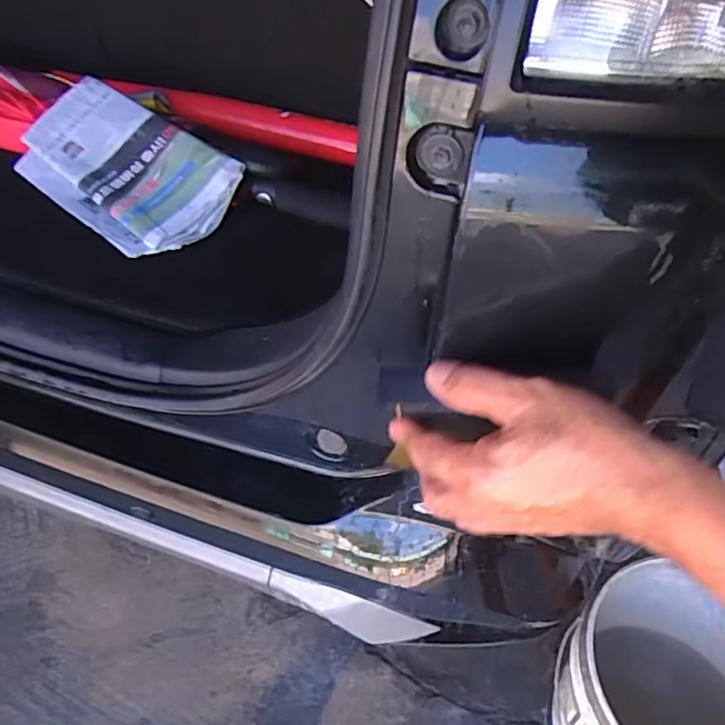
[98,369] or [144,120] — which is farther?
[144,120]

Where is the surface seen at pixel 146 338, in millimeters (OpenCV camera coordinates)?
(-207, -23, 587)

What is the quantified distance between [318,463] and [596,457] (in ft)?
1.025

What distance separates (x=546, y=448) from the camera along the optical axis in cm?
29.0

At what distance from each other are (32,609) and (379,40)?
1231mm

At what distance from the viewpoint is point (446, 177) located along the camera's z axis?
337mm

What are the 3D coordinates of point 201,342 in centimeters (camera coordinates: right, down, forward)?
(-15.3, -1.9, 57.9)

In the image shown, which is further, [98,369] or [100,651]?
[100,651]

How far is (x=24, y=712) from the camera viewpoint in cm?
104.3

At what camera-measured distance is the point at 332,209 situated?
0.712 metres

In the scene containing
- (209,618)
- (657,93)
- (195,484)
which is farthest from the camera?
(209,618)

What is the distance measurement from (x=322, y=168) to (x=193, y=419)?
0.392m

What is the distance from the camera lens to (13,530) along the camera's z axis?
1244mm

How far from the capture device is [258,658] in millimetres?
1047

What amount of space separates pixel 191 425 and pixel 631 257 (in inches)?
15.95

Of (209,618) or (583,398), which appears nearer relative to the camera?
(583,398)

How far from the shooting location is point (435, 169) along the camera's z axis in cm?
33.4

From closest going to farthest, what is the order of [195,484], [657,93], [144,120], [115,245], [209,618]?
[657,93]
[195,484]
[115,245]
[144,120]
[209,618]

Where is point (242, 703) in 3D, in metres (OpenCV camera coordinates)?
(-0.200, 0.570, 1.012)

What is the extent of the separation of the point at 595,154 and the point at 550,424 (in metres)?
0.126

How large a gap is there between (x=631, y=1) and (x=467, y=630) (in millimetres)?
570

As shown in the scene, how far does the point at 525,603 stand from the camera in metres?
0.587

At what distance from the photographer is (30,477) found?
0.659m
